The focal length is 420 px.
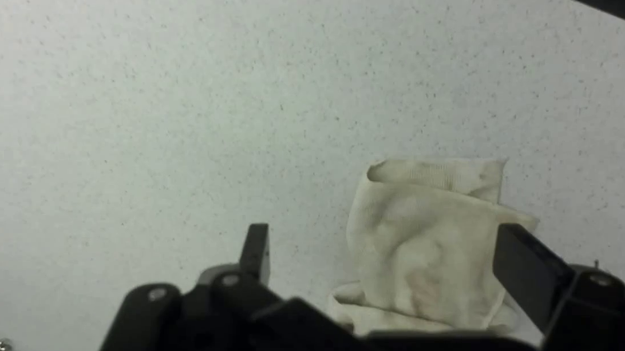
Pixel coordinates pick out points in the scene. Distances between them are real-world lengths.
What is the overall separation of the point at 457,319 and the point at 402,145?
184mm

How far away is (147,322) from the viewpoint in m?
0.095

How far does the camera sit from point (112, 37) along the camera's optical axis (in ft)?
1.179

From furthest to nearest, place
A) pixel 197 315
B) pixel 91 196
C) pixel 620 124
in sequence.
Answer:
pixel 91 196
pixel 620 124
pixel 197 315

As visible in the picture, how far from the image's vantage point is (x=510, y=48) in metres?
0.319

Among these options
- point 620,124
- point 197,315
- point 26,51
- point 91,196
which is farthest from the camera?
point 91,196

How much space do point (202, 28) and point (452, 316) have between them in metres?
0.348

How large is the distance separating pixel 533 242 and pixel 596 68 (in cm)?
24.2

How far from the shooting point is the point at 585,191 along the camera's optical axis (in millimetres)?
348

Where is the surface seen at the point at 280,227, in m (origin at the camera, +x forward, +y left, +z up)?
(0.399, 0.030, -0.050)

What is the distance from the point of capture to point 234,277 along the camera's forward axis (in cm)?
11.5

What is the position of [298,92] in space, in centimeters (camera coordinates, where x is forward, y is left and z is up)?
(35.3, 1.2, 6.9)

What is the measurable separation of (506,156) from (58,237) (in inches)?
17.64

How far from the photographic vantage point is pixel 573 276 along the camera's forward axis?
0.398 ft

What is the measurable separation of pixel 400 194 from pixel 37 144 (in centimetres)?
35.2

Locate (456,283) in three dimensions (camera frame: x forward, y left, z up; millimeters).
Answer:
(393, -133, -101)

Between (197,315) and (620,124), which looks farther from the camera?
(620,124)

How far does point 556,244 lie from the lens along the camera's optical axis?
36.7 centimetres

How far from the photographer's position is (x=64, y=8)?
356 mm

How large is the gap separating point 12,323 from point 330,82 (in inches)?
19.22

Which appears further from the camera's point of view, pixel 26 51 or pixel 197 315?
pixel 26 51

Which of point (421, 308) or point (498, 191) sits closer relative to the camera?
point (498, 191)

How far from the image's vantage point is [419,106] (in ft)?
1.126
